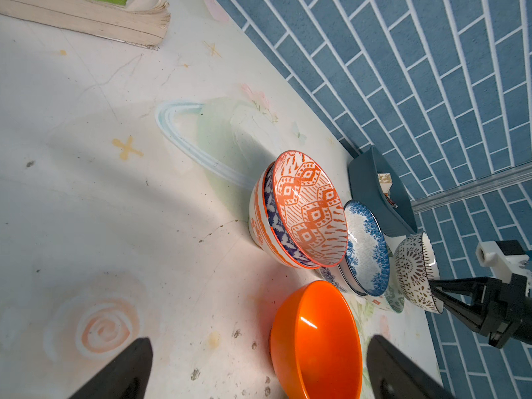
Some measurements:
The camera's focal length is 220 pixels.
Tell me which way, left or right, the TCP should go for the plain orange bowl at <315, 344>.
I'm going with right.

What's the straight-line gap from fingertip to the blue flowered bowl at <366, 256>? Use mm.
I'd put it at 275 millimetres.

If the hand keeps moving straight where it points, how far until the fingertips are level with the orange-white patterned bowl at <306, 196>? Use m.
Roughly 0.195 metres.

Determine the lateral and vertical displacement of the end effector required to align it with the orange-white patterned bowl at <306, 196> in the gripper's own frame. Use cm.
Go 6.0 centimetres right and 2.0 centimetres down.

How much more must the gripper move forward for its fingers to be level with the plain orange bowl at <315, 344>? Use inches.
Roughly 4.0 inches.

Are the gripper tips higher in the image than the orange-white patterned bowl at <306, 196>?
No.

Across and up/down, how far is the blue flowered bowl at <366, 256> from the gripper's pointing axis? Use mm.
It's 156 millimetres right and 110 millimetres down in the gripper's frame.

